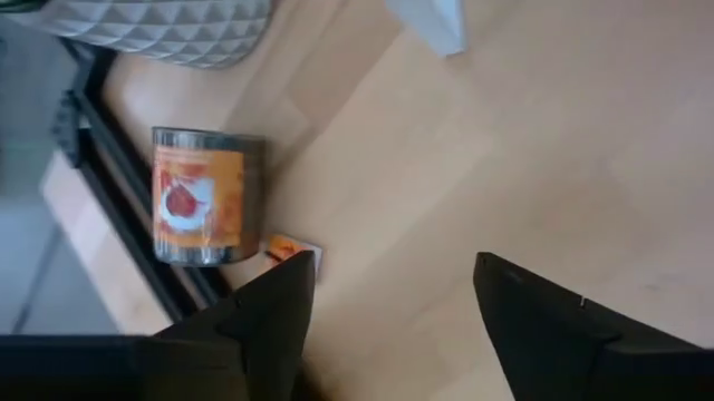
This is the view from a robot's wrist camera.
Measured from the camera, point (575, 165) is 19.5 cm away.
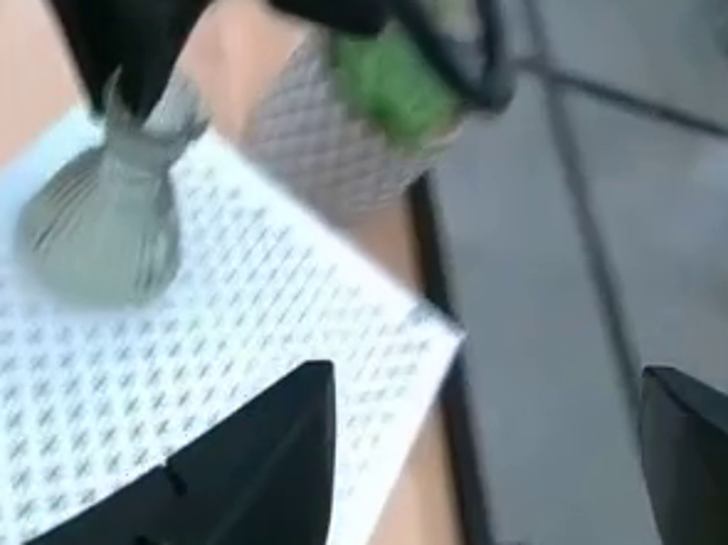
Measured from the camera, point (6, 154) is 53.1 cm away.
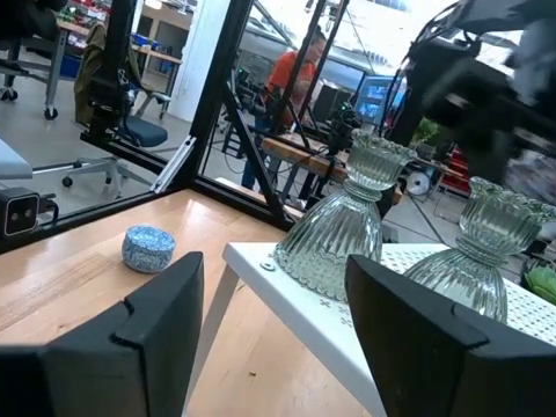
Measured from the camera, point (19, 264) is 37.0 cm away.
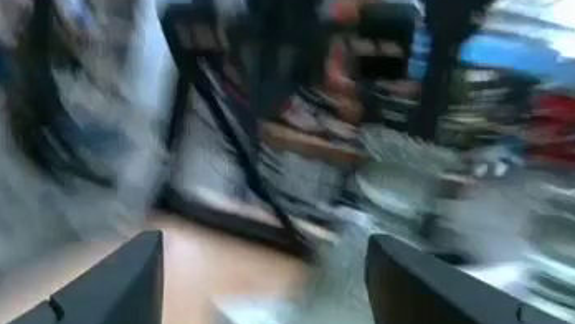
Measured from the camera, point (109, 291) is 7.6 cm away.
